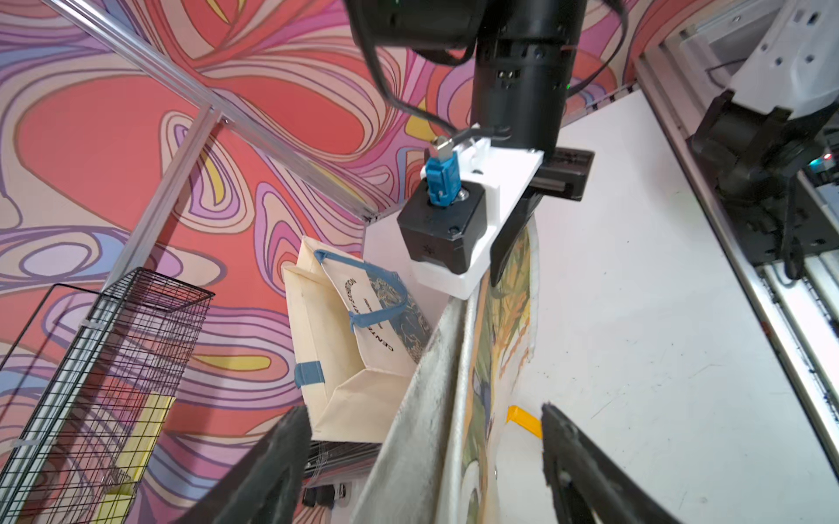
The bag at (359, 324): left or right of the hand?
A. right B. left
B
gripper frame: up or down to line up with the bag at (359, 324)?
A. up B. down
B
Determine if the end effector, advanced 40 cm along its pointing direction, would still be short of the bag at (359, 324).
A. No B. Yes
A
